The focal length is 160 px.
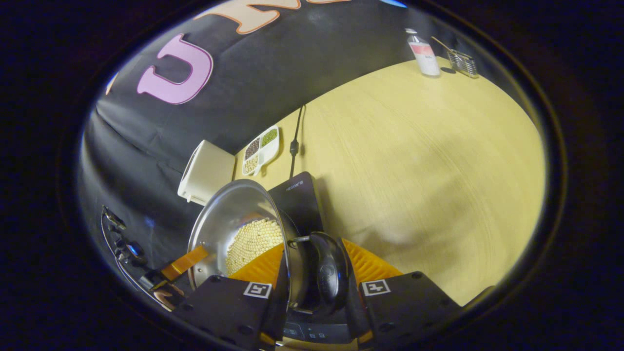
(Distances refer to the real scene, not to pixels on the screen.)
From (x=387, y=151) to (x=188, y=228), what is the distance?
35.01 inches

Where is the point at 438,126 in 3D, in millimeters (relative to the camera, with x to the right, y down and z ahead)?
(230, -109, 200)

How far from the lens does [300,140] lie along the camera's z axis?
0.396 metres

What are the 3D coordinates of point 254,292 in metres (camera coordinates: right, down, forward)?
(-0.030, 0.068, 0.057)

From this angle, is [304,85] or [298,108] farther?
[298,108]

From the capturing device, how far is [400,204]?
0.661 feet

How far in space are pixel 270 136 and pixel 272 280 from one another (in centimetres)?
45.9

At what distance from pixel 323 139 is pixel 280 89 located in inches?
9.54

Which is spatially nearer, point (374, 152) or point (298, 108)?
point (374, 152)

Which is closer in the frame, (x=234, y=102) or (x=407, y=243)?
(x=407, y=243)

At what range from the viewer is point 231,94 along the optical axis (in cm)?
36.3

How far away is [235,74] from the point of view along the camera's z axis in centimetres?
30.5

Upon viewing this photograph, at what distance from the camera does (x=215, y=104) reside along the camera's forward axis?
1.221 feet

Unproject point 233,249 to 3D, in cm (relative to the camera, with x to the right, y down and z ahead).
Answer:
(-14.9, 15.1, 24.3)

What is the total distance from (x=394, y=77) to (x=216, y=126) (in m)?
0.608

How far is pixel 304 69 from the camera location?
1.133 feet

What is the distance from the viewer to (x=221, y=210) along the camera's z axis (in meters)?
0.256

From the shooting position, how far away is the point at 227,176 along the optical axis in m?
0.494

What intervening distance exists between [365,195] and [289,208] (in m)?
0.124

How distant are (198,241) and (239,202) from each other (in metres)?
0.147

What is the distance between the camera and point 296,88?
0.402 m

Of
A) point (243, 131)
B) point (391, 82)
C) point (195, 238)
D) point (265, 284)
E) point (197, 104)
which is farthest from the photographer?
point (243, 131)

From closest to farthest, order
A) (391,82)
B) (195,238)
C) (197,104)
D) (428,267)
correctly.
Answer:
(428,267)
(195,238)
(391,82)
(197,104)
